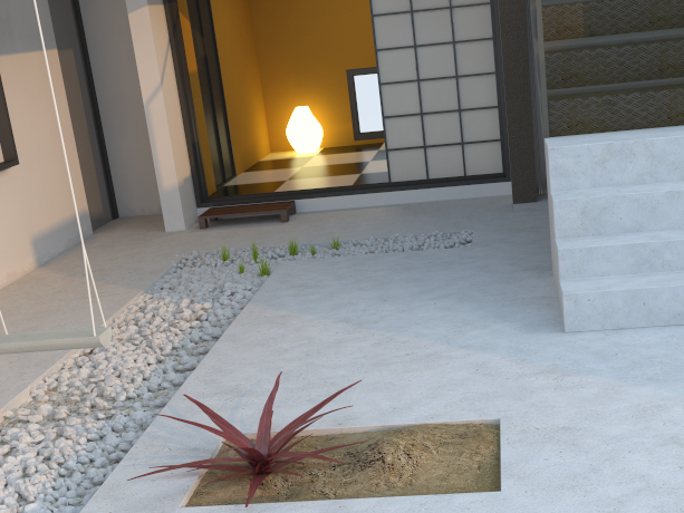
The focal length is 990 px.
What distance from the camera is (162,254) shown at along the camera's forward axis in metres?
7.07

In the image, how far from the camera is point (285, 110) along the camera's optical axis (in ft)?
35.0

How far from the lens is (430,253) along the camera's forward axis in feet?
19.5

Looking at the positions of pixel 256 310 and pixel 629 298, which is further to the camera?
pixel 256 310

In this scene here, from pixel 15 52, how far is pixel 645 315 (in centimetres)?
492

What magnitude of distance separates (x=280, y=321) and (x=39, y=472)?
5.05ft

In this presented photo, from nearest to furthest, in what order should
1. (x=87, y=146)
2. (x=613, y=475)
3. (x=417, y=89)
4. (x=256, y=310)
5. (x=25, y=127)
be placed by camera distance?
(x=613, y=475), (x=256, y=310), (x=25, y=127), (x=417, y=89), (x=87, y=146)

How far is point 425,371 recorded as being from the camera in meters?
4.02

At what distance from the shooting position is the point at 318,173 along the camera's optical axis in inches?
355

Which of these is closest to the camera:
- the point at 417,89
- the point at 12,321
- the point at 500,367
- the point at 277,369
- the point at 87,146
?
the point at 500,367

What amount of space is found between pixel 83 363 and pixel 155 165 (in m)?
3.01

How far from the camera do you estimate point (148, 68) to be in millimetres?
7538

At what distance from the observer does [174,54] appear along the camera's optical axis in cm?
785

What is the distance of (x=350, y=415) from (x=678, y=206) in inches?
74.4

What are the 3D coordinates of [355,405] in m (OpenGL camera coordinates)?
(0.05, -0.57, -3.77)

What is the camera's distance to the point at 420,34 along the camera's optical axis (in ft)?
25.0

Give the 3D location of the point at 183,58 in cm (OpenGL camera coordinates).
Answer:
(-125, 157, -799)

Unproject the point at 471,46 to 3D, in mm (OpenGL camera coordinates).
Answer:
(999, 1617, -7598)

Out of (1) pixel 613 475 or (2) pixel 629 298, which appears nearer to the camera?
(1) pixel 613 475

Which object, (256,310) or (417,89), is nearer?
(256,310)

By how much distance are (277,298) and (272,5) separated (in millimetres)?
5796

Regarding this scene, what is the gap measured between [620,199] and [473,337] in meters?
0.94

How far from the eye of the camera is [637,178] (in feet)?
15.2
